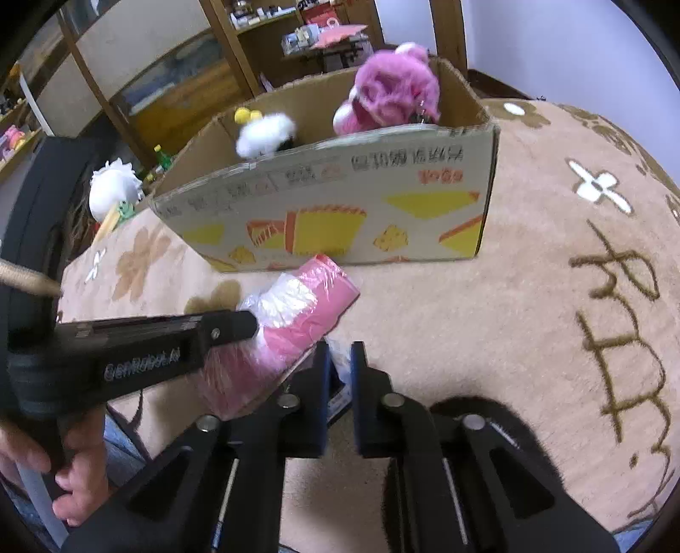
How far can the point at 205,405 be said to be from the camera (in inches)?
7.01

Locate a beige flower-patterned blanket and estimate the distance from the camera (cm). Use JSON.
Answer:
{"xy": [446, 323], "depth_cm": 16.3}

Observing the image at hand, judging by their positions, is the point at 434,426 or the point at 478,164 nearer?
the point at 434,426

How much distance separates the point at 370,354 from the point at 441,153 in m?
0.13

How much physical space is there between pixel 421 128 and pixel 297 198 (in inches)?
3.19

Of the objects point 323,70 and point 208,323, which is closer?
point 208,323

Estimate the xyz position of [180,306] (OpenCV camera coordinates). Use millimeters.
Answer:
(-167, 25, 241)

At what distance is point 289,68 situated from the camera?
101.9 cm

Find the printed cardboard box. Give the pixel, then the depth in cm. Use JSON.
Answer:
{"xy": [340, 192], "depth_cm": 14.0}

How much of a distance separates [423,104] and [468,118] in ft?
0.16

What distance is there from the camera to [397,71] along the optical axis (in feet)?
0.33

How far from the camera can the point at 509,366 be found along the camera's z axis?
13.4cm

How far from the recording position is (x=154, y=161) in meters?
1.08

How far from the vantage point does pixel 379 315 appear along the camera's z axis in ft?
0.59

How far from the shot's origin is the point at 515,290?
15.7 centimetres

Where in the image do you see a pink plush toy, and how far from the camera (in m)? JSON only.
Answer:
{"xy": [391, 92], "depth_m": 0.107}

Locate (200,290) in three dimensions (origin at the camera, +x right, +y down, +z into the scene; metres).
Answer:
(-0.143, 0.008, 0.244)

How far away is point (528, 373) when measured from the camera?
127 mm

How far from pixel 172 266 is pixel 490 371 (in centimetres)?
34.0

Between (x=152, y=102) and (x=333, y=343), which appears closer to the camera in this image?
(x=333, y=343)
